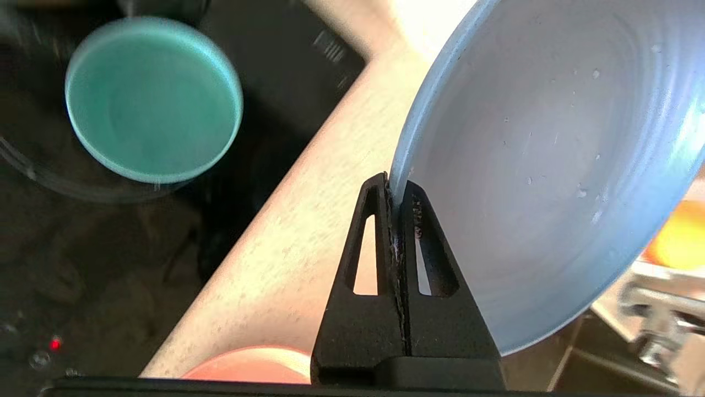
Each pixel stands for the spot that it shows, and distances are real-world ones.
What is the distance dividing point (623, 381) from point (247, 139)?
879 millimetres

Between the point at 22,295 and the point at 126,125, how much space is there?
6.14 inches

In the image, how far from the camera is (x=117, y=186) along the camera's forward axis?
31.4cm

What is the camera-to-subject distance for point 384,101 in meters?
0.42

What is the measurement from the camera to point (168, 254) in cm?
32.6

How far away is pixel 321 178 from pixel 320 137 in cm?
4.4

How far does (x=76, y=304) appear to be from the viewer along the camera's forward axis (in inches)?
11.65

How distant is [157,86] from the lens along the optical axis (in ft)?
1.03

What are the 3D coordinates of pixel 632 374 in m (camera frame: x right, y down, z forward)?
(0.575, 0.348, 0.721)

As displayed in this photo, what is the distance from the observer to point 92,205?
305mm

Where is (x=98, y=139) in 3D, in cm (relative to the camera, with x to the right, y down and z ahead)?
(-20.5, -5.2, 29.1)

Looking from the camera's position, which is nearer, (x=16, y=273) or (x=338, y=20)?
(x=16, y=273)

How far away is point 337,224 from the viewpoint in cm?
39.1

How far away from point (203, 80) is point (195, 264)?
6.66 inches

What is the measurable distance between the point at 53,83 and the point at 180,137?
10.3 cm

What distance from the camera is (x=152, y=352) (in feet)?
1.04

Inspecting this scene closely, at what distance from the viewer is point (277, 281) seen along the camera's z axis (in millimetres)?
362

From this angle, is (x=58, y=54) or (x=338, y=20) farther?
(x=338, y=20)

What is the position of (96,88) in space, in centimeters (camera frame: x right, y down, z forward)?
(-20.7, -9.3, 29.0)

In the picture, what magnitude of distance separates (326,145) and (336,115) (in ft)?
0.12
